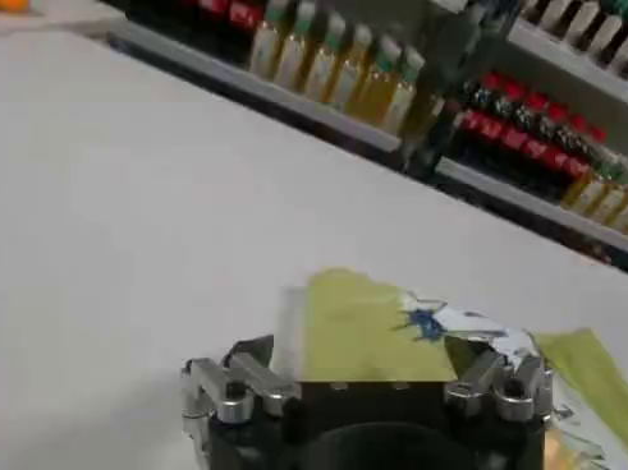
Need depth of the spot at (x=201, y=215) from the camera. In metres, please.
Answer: approx. 0.335 m
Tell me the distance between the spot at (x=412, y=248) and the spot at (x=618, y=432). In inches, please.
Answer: approx. 9.0 in
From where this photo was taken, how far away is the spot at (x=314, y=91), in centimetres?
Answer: approx. 105.3 cm
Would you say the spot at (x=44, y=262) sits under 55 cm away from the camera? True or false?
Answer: true
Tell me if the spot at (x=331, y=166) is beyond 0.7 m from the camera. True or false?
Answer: false
